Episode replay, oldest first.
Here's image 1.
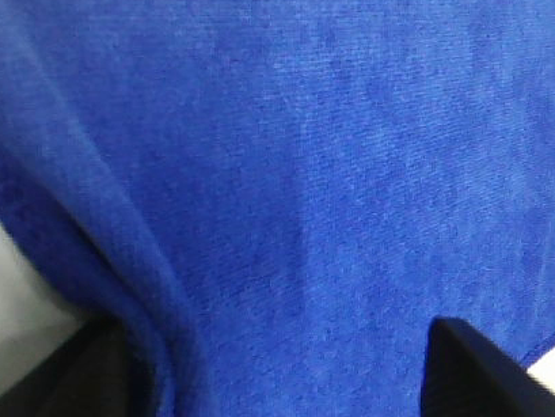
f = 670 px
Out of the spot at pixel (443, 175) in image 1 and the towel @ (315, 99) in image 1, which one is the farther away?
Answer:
the spot at pixel (443, 175) in image 1
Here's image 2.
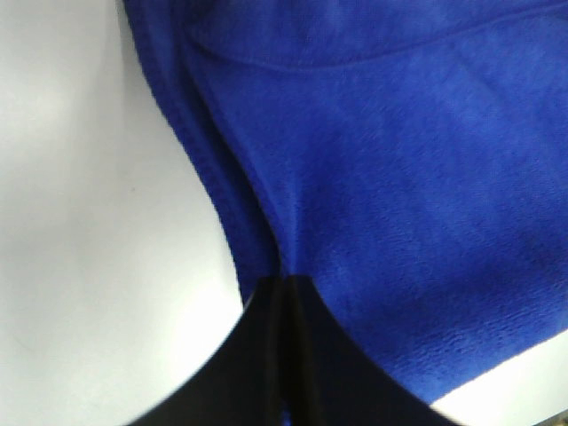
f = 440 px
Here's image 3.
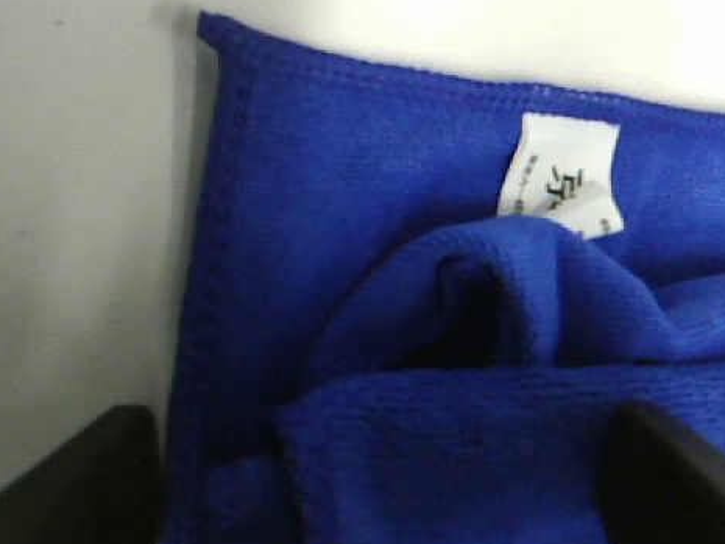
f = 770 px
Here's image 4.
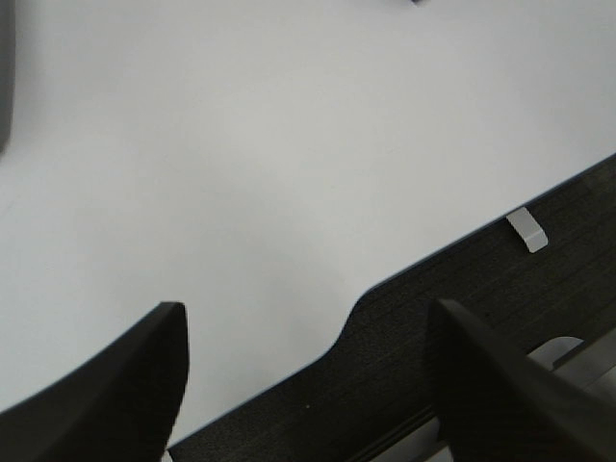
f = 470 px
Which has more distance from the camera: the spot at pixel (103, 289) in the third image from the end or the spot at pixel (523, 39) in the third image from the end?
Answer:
the spot at pixel (523, 39) in the third image from the end
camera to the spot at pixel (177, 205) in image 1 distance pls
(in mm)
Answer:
about 130 mm
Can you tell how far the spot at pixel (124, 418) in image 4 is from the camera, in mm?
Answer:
about 82 mm
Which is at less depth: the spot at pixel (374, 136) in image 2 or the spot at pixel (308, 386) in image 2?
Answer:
the spot at pixel (308, 386) in image 2
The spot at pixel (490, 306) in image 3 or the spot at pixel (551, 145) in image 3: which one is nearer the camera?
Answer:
the spot at pixel (490, 306) in image 3
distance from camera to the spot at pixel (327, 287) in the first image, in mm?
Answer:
about 168 mm
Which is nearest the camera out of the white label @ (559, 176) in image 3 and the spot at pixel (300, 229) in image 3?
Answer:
the spot at pixel (300, 229) in image 3
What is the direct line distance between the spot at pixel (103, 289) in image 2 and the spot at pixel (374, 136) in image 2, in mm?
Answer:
about 120 mm
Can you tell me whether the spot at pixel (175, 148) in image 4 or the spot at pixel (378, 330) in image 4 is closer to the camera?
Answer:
the spot at pixel (175, 148) in image 4
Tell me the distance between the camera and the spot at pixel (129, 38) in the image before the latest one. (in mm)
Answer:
about 118 mm
